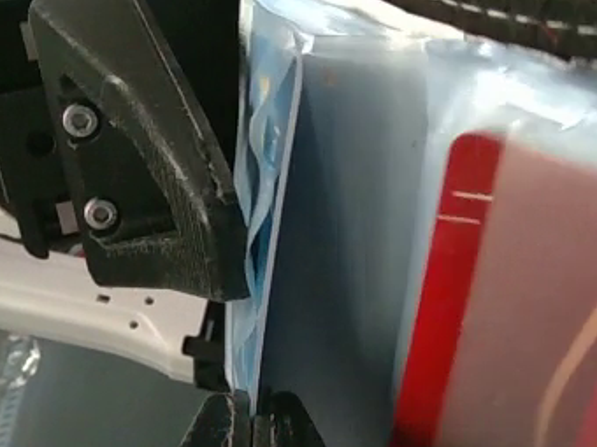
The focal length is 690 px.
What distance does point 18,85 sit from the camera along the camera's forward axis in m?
0.160

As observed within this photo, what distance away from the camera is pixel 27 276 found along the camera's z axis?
0.436 meters

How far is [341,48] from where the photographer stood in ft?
0.278

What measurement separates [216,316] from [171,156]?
349mm

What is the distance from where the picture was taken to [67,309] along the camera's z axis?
43.2 cm

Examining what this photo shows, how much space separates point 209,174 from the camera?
9.6 cm

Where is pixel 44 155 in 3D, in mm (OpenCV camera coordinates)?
(-63, -17, 166)

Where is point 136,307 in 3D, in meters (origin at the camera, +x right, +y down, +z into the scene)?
(-0.103, 0.053, 0.437)

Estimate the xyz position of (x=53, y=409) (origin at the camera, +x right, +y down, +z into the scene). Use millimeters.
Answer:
(-268, 204, 749)

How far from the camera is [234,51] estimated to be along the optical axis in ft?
0.510

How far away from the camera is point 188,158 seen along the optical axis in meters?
0.099

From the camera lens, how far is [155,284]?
139 millimetres

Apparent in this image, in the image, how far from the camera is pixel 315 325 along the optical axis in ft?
0.317

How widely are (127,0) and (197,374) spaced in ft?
1.138
